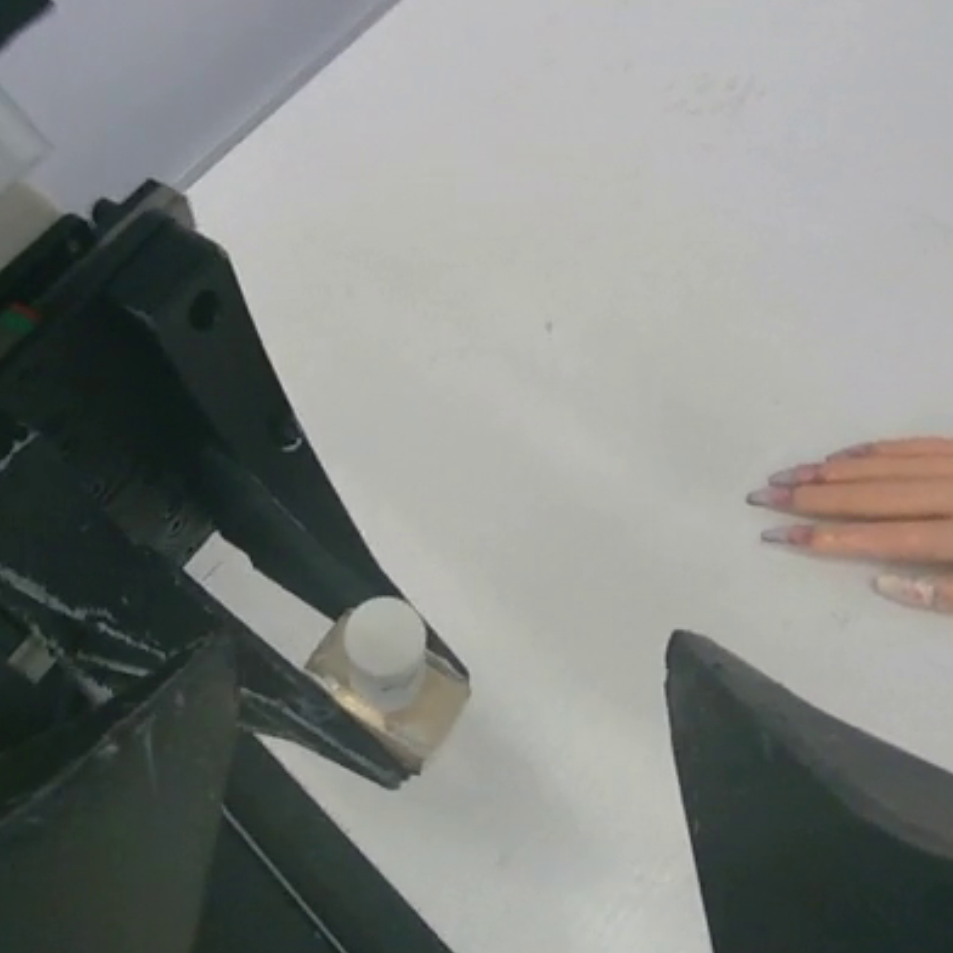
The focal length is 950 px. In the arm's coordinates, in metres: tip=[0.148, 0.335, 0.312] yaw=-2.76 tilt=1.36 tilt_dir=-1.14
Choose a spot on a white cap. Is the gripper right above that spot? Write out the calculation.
White cap: at (385, 630)
Where the gripper would land: (618, 890)
Error right in the picture ≈ -0.018 m
Error up in the picture ≈ 0.015 m
Picture right, in the arm's axes = (cos(yaw), sin(yaw)) = (cos(-2.76), sin(-2.76)) = (-0.928, -0.372)
Picture up, in the arm's axes = (-sin(yaw), cos(yaw)) = (0.372, -0.928)
Move = error right × picture right + error up × picture up = -0.018 × (-0.928, -0.372) + 0.015 × (0.372, -0.928) = (0.022, -0.007) m
New position = tip + move = (0.148, 0.335) + (0.022, -0.007) = (0.170, 0.328) m
Distance to move = √(0.022² + (-0.007)²) = 0.023 m
Lined up (within 0.02 m)? 0.023 ≥ 0.02, so no
